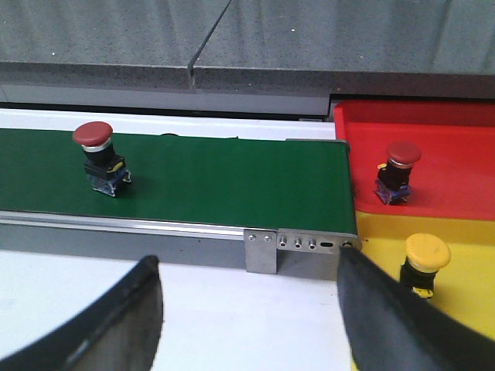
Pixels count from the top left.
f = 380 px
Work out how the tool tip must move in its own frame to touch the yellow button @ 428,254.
6.1 inches to the right, 4.3 inches down, 7.6 inches forward.
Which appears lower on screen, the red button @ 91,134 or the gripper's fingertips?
The gripper's fingertips.
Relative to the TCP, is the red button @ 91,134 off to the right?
No.
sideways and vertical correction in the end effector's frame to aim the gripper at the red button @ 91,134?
6.2 inches to the left, 1.0 inches down.
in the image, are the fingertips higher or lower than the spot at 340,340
Higher.
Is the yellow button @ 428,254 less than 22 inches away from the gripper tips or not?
Yes.
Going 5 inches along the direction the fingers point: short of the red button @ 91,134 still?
Yes.
